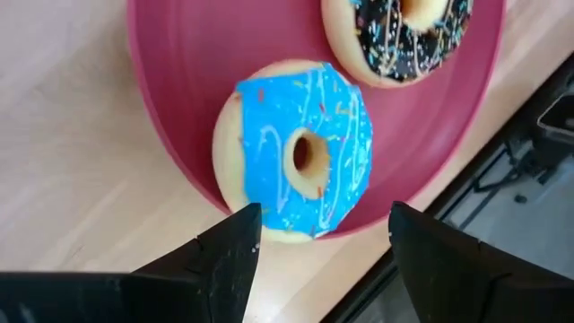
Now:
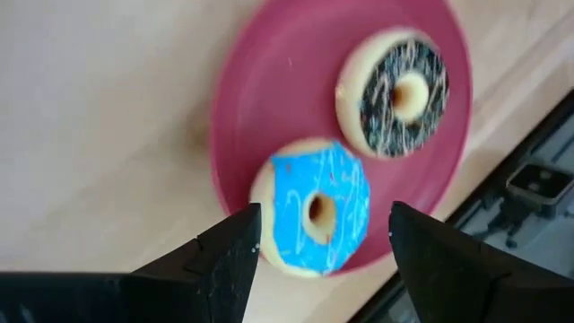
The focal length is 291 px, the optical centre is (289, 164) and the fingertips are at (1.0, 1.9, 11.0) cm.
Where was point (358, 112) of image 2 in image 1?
[352, 10]
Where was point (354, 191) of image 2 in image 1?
[353, 128]
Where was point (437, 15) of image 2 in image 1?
out of view
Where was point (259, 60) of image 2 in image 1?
out of view
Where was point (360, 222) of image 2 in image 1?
[361, 169]
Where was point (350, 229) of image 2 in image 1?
[348, 178]
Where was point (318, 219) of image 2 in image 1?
[307, 166]
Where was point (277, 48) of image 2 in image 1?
out of view
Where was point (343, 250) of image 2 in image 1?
[340, 206]
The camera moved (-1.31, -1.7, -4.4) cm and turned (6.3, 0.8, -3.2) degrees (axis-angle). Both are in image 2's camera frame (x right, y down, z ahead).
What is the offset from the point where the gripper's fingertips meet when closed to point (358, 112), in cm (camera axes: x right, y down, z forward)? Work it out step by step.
Match in image 1: (352, 10)
Lens distortion: small
With the camera's turn undone = (352, 10) rotated by (-6.3, -0.8, 3.2) degrees = (352, 53)
Disparity in y = 53 - 112 = -59 px
Pixels from centre = 53 - 164 = -111 px
Depth = (focal length · move down - pixels from centre · move ahead) / disparity = (291 · (-1.7) - (-111) · (-4.4)) / (-59) = (-494.7 - 488.4) / (-59) = -983.1 / (-59) = 16.7 cm
Right of the camera = (x - centre x) · depth / focal length = (358 - 289) · 16.7 / 291 = 4.0 cm
Down from the camera = (y - centre y) · depth / focal length = (112 - 164) · 16.7 / 291 = -3.0 cm
From the fingertips = (right, down, depth) - fingertips = (4.0, -3.0, 16.7) - (1.0, 1.9, 11.0) = (3.0, -4.9, 5.7) cm
Would the fingertips close on that exact spot? no
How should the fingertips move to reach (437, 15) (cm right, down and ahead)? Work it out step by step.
Match in image 1: out of view, so can't triangulate
Depth ≈ 20.0 cm
Right of the camera ≈ 10.3 cm
Down from the camera ≈ -10.4 cm
From the fingertips = (right, down, depth) - fingertips = (10.3, -10.4, 20.0) - (1.0, 1.9, 11.0) = (9.3, -12.3, 9.0) cm
Would the fingertips close on that exact spot? no
